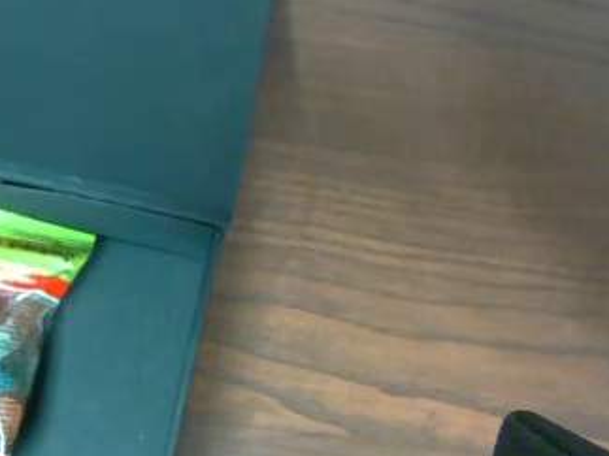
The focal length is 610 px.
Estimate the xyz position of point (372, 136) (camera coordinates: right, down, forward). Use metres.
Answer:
(0.030, -0.043, 0.301)

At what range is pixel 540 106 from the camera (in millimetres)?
320

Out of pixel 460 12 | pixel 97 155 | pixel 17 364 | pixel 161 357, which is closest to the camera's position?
pixel 97 155

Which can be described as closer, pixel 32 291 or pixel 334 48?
pixel 32 291

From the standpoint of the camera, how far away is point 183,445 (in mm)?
261

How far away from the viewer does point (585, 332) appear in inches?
12.03

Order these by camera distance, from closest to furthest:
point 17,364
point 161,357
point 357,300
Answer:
point 17,364 → point 161,357 → point 357,300

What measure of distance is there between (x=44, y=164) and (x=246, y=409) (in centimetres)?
14.1

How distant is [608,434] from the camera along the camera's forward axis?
0.300 meters

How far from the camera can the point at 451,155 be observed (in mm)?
307

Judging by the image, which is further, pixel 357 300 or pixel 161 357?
pixel 357 300

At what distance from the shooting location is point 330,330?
283mm

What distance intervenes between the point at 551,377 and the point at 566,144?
110mm

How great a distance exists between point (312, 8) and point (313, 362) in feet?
0.558

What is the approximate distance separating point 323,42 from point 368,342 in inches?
5.67

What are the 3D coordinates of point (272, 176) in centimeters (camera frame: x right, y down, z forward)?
(-1.6, -2.4, 28.9)

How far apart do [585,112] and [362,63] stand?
0.360 ft

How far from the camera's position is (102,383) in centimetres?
25.6

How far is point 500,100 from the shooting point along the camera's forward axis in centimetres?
31.7

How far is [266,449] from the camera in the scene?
0.268 metres

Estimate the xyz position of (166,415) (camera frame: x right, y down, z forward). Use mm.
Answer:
(-60, 82, 259)

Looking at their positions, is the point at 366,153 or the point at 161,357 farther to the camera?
the point at 366,153

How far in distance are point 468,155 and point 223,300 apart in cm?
13.5
